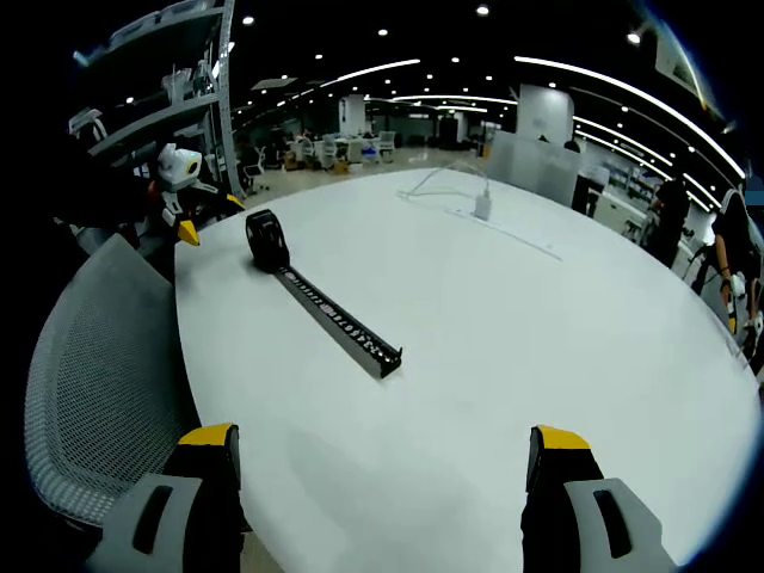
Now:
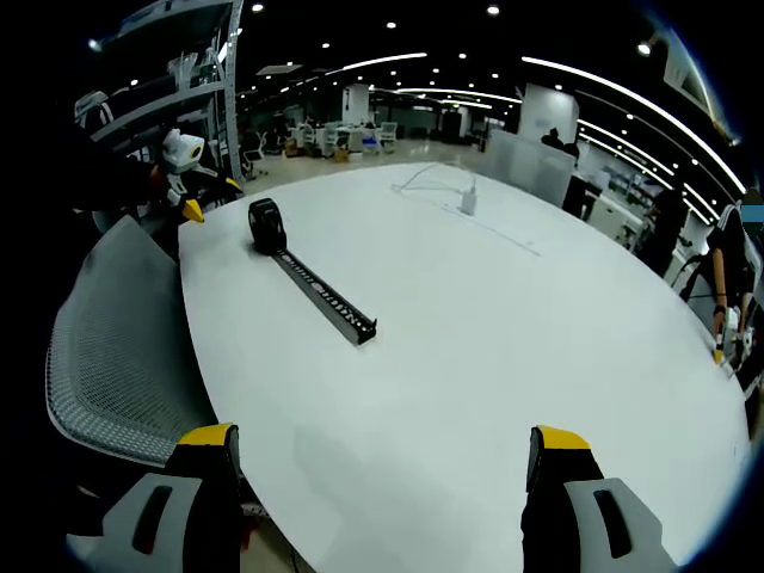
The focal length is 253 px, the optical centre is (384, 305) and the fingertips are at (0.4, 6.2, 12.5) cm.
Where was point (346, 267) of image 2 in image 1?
[358, 285]
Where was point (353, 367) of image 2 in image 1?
[373, 399]
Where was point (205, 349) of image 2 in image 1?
[200, 375]
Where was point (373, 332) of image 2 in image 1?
[398, 362]
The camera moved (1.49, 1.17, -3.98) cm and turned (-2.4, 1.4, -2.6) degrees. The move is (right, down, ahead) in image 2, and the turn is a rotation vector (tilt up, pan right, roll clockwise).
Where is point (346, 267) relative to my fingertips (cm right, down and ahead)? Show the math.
Same point in image 1: (358, 285)
Lens distortion: small
With the camera's turn undone = (358, 285) rotated by (2.4, -1.4, 2.6) degrees = (353, 273)
Disparity in x = 353 − 346 = 7 px, too small to triangulate
Depth ≈ 35.0 cm
Right of the camera = (x − centre x) × depth ÷ focal length = (346 − 384) × 35.0 ÷ 253 = -5.3 cm
Down from the camera = (y − centre y) × depth ÷ focal length = (267 − 305) × 35.0 ÷ 253 = -5.3 cm
From the fingertips = (right, down, depth) − fingertips = (-5.3, -5.3, 35.0) − (0.4, 6.2, 12.5) = (-5.7, -11.5, 22.5) cm
If I closed now, would that point be between the fingertips? no
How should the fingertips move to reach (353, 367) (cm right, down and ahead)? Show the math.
Same point in image 1: (373, 399)
Lens distortion: too large to triangulate
Depth ≈ 23.8 cm
Right of the camera ≈ -2.9 cm
Down from the camera ≈ 6.0 cm
From the fingertips = (right, down, depth) − fingertips = (-2.9, 6.0, 23.8) − (0.4, 6.2, 12.5) = (-3.3, -0.2, 11.3) cm
If I closed now, would that point be between the fingertips? no
